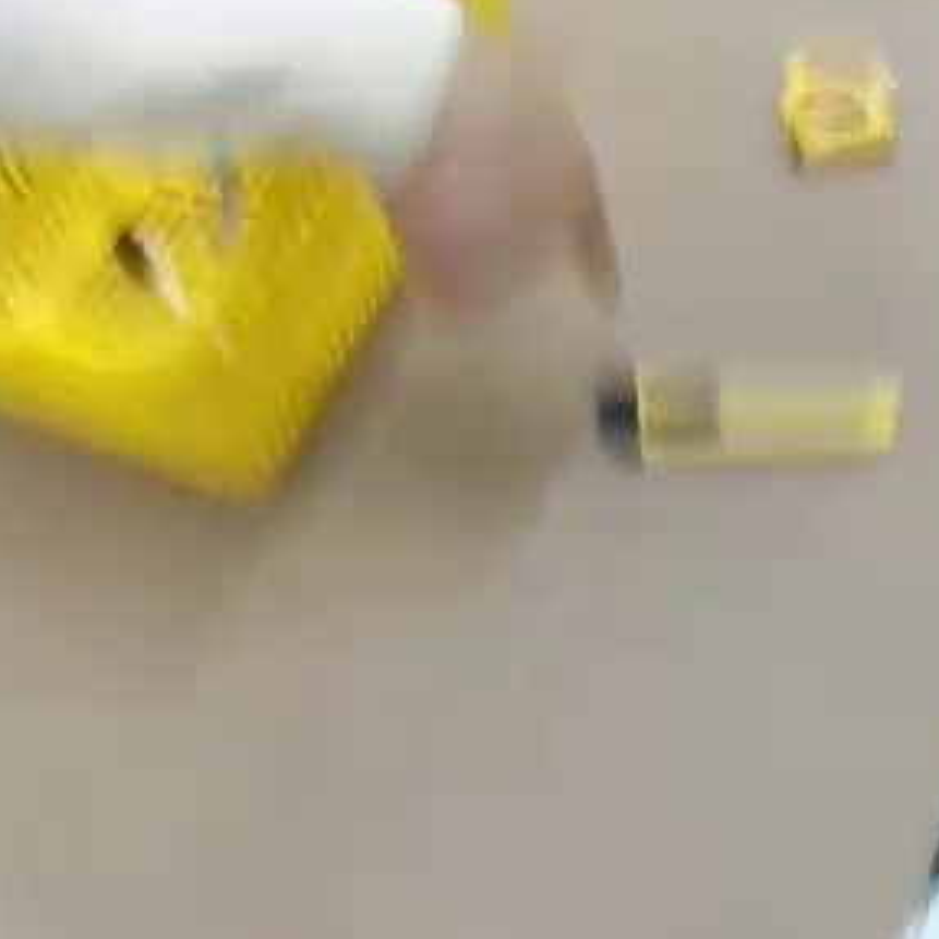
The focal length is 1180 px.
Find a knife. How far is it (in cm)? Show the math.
Position in the image: (763, 417)
Edges: (600, 412), (900, 423)
Size in pixels = sqrt((900 - 600)^2 + (423 - 412)^2) = 300 px
True size: about 14.7 cm
Distance = focal length * true size / size in pixels = 1180 * 14.7 / 300 = 57.8 cm
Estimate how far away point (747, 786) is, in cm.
50.7
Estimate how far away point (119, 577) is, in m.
0.53
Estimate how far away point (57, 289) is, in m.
0.58
